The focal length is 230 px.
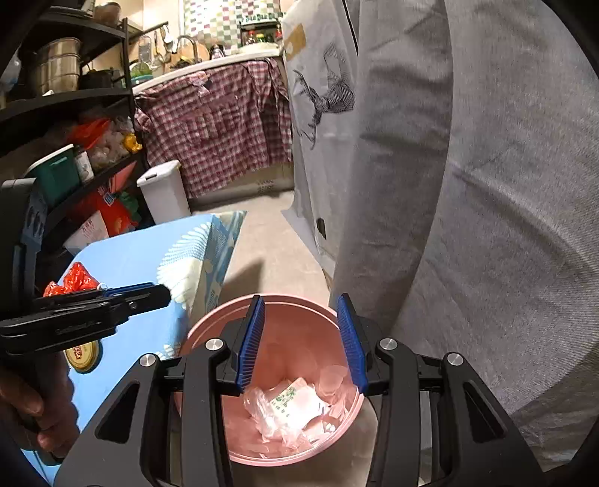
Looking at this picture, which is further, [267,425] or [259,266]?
[259,266]

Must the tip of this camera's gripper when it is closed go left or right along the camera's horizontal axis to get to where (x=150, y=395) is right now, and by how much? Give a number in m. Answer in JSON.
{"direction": "left", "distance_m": 0.047}

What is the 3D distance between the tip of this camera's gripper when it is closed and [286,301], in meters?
0.22

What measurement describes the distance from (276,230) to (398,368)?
97.3cm

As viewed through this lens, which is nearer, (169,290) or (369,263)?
(169,290)

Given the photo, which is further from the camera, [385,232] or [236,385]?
[385,232]

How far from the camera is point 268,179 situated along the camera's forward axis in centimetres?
129.6

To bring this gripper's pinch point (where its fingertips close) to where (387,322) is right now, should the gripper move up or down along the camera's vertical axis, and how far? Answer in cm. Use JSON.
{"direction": "down", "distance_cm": 7.1}

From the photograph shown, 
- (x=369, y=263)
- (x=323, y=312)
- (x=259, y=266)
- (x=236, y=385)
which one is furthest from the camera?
(x=259, y=266)

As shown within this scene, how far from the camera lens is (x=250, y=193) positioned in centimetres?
132.0

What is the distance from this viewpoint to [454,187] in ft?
0.51

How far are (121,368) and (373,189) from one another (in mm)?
383

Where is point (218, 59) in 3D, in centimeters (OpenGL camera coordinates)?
(-40.1, 92.2, -80.7)

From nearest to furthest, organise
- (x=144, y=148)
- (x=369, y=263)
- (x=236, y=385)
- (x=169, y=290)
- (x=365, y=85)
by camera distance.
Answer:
(x=236, y=385), (x=169, y=290), (x=365, y=85), (x=369, y=263), (x=144, y=148)

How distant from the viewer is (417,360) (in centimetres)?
7.1

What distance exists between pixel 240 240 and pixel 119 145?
85.6cm

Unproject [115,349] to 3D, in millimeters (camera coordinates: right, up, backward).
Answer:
(-263, -148, -223)

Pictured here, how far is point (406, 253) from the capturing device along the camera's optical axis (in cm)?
23.6

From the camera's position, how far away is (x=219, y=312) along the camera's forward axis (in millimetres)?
324

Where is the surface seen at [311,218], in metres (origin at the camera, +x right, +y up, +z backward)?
(0.044, 0.102, -0.859)

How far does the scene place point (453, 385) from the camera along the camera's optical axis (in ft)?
0.17

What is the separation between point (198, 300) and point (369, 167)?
0.31 metres

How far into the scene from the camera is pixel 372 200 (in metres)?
0.23

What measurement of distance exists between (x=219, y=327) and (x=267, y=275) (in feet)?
1.53

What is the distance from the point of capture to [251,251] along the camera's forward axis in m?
0.91

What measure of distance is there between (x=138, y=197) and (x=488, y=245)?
1.41 m

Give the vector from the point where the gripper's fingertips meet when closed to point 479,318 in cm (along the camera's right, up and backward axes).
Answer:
(14.2, -2.2, -0.5)
